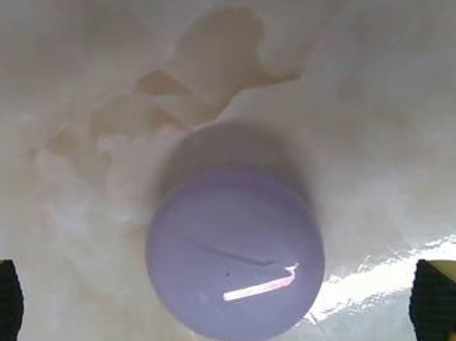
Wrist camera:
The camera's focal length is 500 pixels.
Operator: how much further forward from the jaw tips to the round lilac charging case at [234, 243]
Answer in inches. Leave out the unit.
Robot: 1.2
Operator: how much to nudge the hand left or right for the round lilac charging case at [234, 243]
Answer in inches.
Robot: right 0.2
